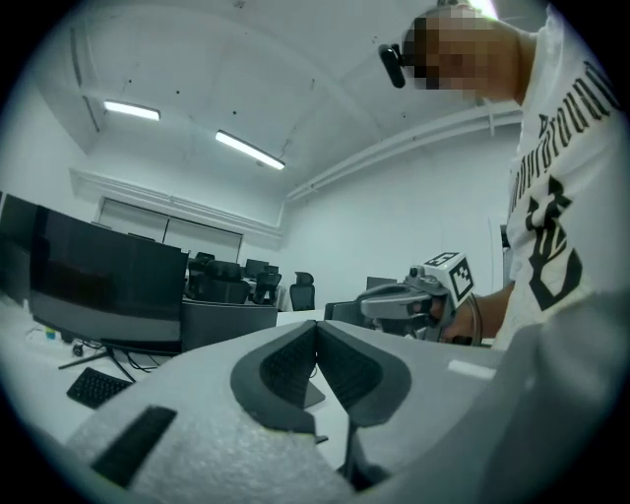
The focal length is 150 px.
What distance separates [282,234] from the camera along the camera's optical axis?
399.4 cm

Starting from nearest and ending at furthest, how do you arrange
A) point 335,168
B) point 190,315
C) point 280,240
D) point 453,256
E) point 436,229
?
point 453,256 → point 190,315 → point 436,229 → point 335,168 → point 280,240

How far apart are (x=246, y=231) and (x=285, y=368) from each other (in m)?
3.944

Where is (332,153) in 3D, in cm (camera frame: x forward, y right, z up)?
(257.6, 31.5, 185.8)

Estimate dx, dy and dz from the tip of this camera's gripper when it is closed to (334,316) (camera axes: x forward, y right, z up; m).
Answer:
(0.835, 0.115, -0.405)

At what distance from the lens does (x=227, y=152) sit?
2.560 metres

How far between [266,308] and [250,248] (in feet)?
10.914

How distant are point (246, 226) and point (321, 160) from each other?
7.612 ft

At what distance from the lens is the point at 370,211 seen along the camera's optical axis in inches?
84.06

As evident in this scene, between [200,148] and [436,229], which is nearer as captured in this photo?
[436,229]

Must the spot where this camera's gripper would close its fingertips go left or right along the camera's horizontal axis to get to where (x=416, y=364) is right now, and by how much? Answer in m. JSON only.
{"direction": "right", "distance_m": 0.032}

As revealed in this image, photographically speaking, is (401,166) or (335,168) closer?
(401,166)

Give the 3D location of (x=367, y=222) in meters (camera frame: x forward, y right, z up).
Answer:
(2.140, 0.776, 0.388)

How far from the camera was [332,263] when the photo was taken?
8.268 feet

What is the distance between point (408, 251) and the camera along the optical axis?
1630 mm

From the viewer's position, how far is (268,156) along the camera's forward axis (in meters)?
2.140

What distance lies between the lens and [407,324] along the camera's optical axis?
0.191m

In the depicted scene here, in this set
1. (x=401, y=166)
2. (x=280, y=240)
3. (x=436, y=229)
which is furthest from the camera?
(x=280, y=240)

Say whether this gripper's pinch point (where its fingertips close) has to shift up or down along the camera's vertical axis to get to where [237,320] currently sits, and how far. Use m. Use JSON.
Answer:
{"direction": "down", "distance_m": 0.261}

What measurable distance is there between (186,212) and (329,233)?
10.332 feet

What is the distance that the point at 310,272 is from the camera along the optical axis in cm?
288.5

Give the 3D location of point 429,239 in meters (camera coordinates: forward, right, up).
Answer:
(1.456, 1.301, 0.103)

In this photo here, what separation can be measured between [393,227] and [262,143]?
9.160 ft

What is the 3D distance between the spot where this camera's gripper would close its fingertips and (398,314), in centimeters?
13.6

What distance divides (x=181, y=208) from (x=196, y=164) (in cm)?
99.3

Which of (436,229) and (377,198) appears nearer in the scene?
(436,229)

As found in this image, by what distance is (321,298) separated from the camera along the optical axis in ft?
8.324
